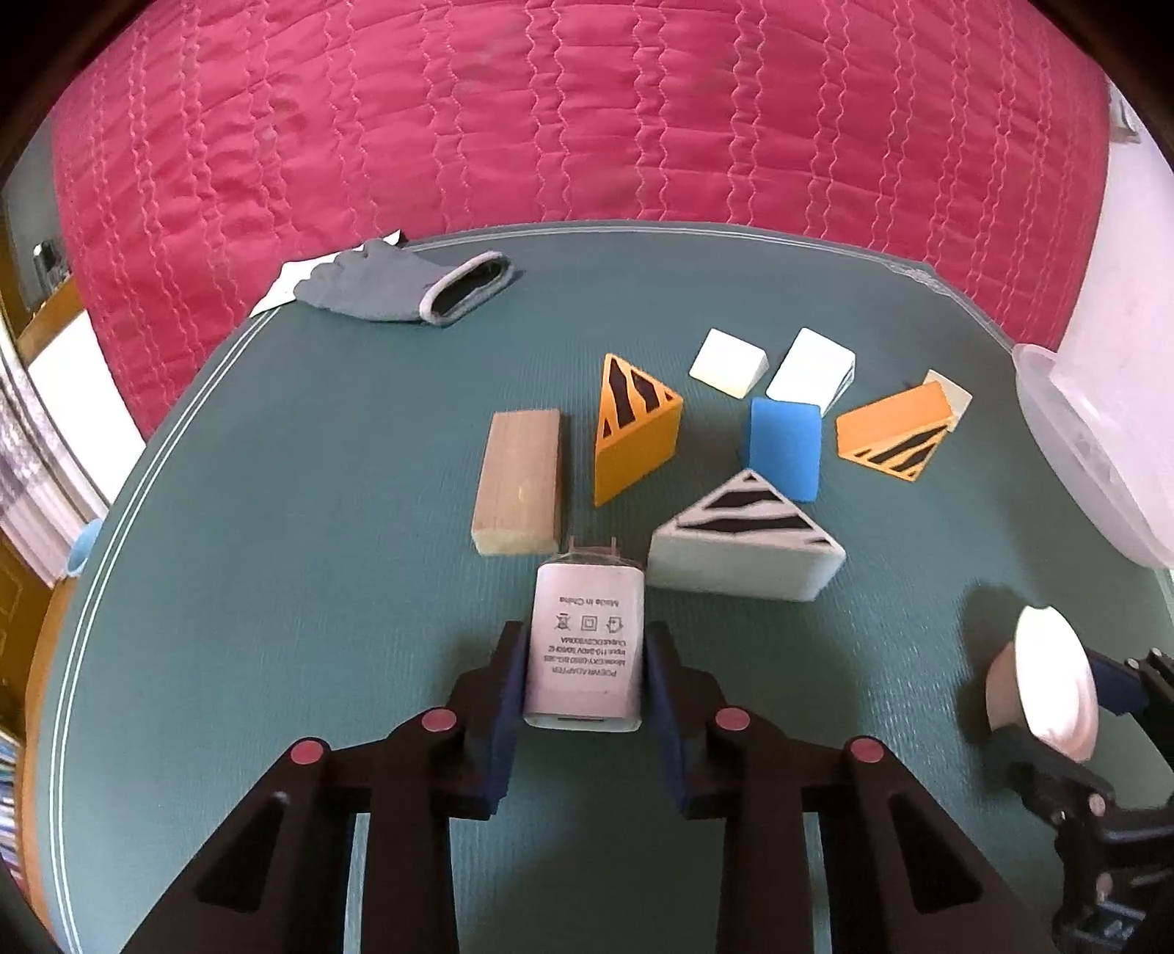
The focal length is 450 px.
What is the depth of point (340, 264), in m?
0.298
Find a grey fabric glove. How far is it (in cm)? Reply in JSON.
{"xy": [376, 282], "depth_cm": 26.8}
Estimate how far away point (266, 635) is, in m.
0.128
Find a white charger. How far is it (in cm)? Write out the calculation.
Pixel: (588, 594)
Opposite edges: (531, 633), (642, 636)
Apparent size = √((642 - 531)² + (636 - 633)²) = 111 px
True size ≈ 2.8 cm
Distance = focal length × true size / apparent size = 450 × 2.8 / 111 = 11.4 cm
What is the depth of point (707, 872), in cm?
8.7
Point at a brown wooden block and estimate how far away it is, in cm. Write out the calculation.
Pixel: (519, 508)
Opposite edges: (479, 482), (559, 482)
Apparent size = 559 - 479 = 80 px
True size ≈ 2.8 cm
Distance = focal length × true size / apparent size = 450 × 2.8 / 80 = 15.8 cm
